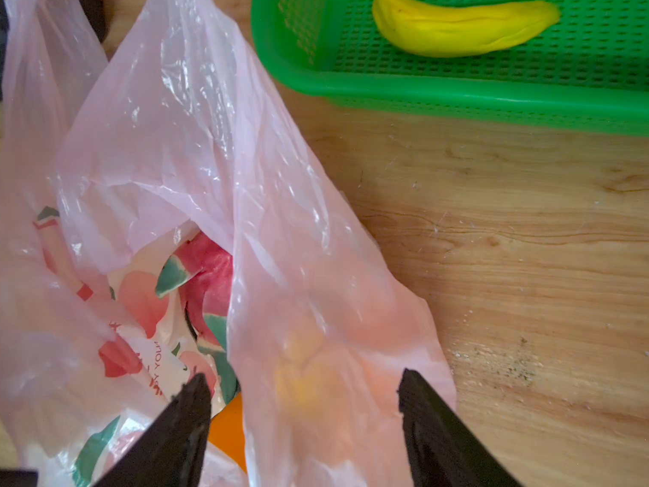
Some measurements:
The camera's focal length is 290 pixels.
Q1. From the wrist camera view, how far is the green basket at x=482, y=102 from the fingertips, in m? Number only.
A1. 0.185

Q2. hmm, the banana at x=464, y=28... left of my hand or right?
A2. right

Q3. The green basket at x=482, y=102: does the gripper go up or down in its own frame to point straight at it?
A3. up

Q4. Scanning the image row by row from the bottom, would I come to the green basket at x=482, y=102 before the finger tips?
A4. no

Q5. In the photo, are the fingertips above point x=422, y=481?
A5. yes

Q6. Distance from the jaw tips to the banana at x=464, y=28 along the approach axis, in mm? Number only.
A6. 226

